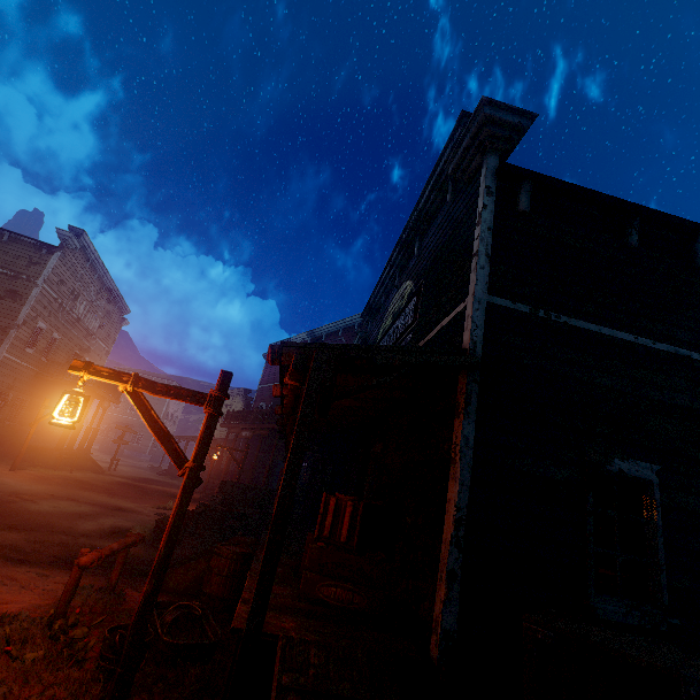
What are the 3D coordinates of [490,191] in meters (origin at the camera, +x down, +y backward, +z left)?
(-2.34, -5.45, -2.08)

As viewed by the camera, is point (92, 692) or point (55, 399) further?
point (55, 399)

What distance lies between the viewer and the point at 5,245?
1915 centimetres

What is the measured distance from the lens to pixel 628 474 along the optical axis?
14.3ft

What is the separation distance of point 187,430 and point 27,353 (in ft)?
193

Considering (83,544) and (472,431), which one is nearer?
(472,431)

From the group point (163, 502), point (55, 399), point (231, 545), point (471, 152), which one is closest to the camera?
point (471, 152)

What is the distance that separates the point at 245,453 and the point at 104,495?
236 inches

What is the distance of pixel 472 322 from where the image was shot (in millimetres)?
4687

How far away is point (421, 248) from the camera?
875cm

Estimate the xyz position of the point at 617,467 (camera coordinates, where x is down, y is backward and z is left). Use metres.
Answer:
(1.39, -4.38, -3.19)

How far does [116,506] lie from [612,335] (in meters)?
16.1

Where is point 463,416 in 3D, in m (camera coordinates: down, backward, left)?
(0.77, -4.27, -1.33)

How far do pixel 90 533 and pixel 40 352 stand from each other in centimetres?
1710

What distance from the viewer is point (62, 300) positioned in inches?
860

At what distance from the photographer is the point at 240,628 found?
3325 millimetres

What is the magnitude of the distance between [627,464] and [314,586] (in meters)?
4.05

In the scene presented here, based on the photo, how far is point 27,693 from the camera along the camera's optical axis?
3357 millimetres

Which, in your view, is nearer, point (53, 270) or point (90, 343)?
point (53, 270)

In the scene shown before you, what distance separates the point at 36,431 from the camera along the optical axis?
23.8 metres

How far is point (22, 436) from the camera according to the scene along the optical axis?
22113mm

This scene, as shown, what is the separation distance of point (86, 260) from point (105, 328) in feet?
25.8

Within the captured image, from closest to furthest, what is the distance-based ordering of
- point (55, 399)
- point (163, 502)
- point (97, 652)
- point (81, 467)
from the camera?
point (97, 652), point (163, 502), point (81, 467), point (55, 399)
